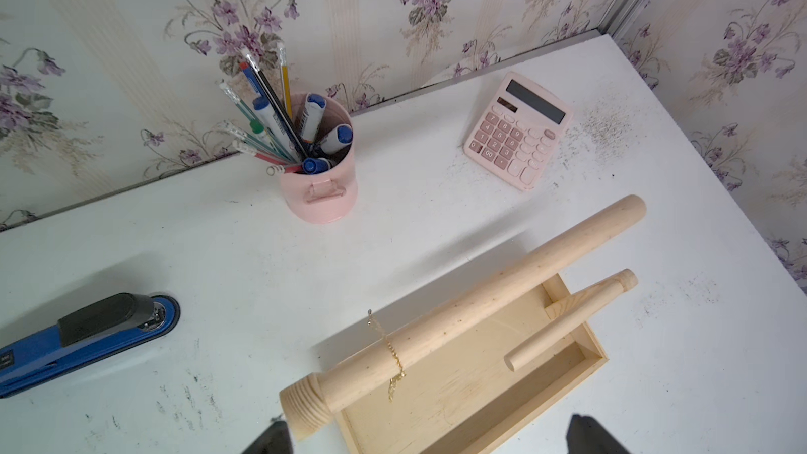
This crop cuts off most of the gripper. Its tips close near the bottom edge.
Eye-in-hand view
Is the blue stapler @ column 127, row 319 to the gripper's left or to its right?
Options: left | right
left
Need to know: does aligning with the pink pen cup require a leftward move of the jaws?
Options: Yes | No
Yes
Find the distance between the pink pen cup and the camera.
Options: 196 millimetres | 365 millimetres
365 millimetres
How far does the arm still need to advance before the fingertips are even with the blue stapler?
Options: 120 millimetres | 187 millimetres | 77 millimetres
187 millimetres
